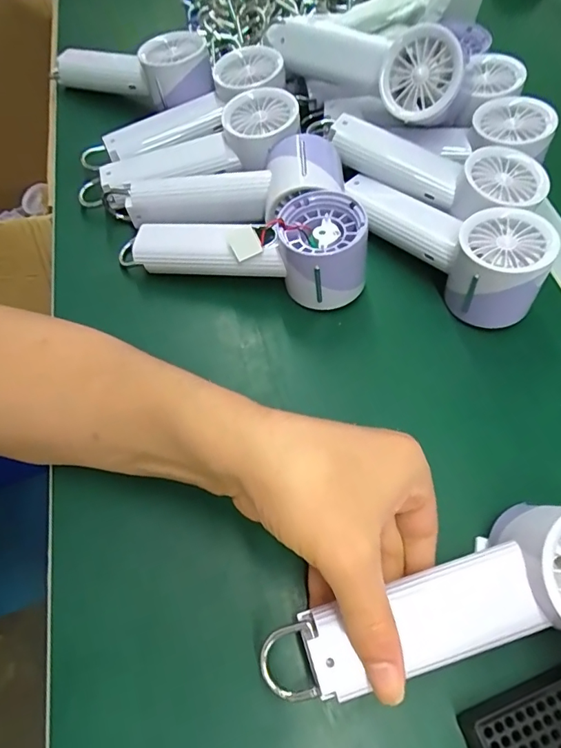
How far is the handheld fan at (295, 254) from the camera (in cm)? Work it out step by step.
Opposite edges: (121, 260), (366, 260)
Physical size ≈ 18.4 cm
Size in the image = 366 - 121 = 245 px
Focal length ≈ 460 px
Depth = focal length · physical size / size in the image = 460 · 18.4 / 245 = 34.5 cm
